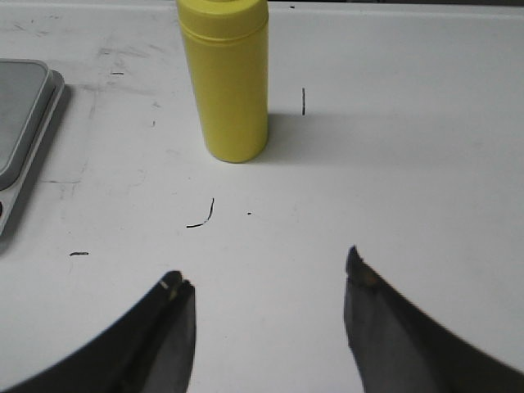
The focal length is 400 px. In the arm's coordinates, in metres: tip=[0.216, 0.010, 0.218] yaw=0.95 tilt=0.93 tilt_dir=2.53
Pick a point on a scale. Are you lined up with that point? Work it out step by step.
Scale: pixel (31, 88)
Spot straight below the gripper: (274, 386)
Gap right in the picture ~ -0.224 m
Gap up in the picture ~ 0.254 m
Picture right, in the arm's axes = (cos(yaw), sin(yaw)) = (cos(0.95), sin(0.95)) = (0.582, 0.813)
Picture up, in the arm's axes = (-sin(yaw), cos(yaw)) = (-0.813, 0.582)
Move = gap right * picture right + gap up * picture up = -0.224 * (0.582, 0.813) + 0.254 * (-0.813, 0.582) = (-0.337, -0.034) m
Target = tip + move = (0.216, 0.010) + (-0.337, -0.034) = (-0.121, -0.024) m
Length of the move = sqrt((-0.337)**2 + (-0.034)**2) = 0.339 m
Lined up (within 0.02 m)? 0.339 >= 0.02, so no
